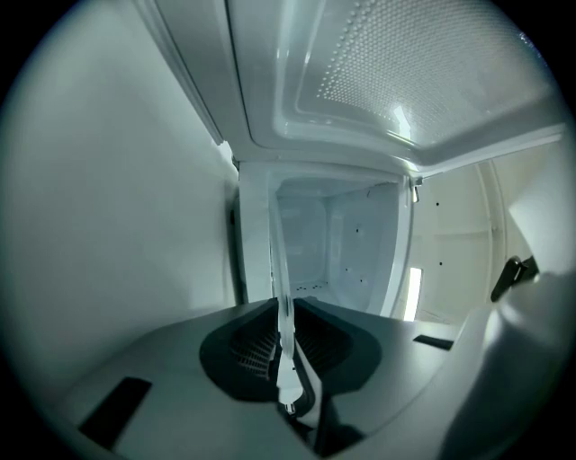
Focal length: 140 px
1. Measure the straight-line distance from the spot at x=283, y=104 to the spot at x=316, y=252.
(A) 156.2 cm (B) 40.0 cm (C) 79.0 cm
(B)
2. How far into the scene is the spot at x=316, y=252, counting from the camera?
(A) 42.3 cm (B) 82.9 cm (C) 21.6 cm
(A)
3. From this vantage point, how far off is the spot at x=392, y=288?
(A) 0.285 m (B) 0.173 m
(B)
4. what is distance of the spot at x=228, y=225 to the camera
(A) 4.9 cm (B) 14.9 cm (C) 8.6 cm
(B)
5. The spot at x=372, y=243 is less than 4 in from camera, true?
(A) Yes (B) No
(B)
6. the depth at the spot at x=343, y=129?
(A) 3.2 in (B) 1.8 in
(A)
